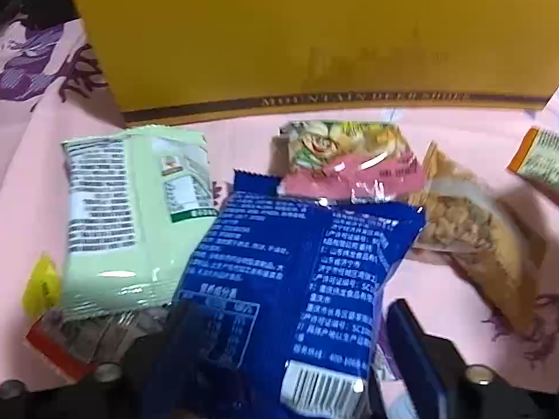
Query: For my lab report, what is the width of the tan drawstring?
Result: no tan drawstring visible
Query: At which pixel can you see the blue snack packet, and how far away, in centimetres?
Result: (298, 284), 12.1 cm
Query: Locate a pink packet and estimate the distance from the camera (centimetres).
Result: (350, 162), 15.3 cm
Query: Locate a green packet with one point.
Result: (129, 215)
